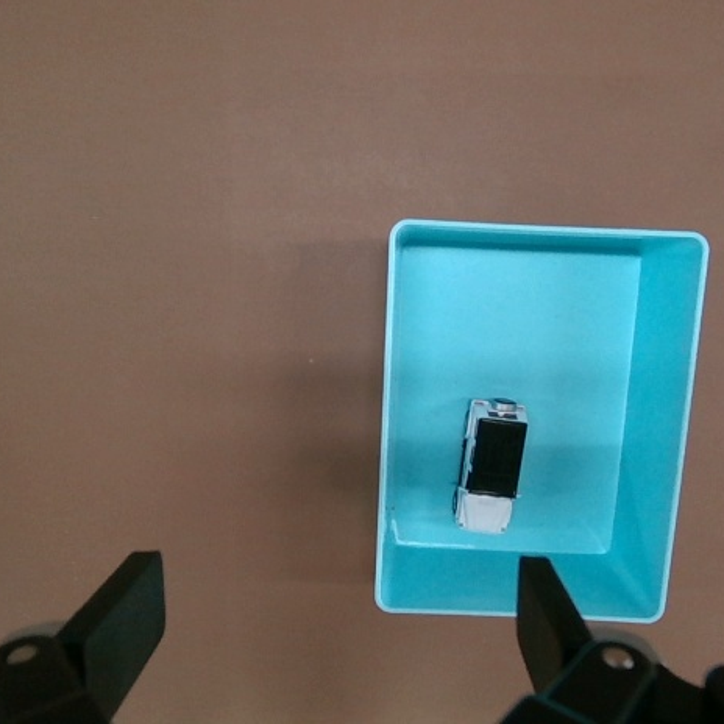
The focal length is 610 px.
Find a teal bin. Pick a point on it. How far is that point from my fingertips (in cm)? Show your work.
Where the fingertips would meet: at (346, 571), depth ≈ 16.4 cm
Teal bin: at (574, 322), depth ≈ 56.0 cm
Ahead = object depth - fingertip depth = 56.0 - 16.4 = 39.6 cm
Right of the fingertips ≈ 18.6 cm
Down from the fingertips ≈ -8.7 cm
Straight-line distance = √(ahead² + right² + down²) = √(39.6² + 18.6² + (-8.7)²) = 44.6 cm
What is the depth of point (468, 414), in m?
0.572
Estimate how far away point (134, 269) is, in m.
0.562
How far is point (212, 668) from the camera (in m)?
0.619
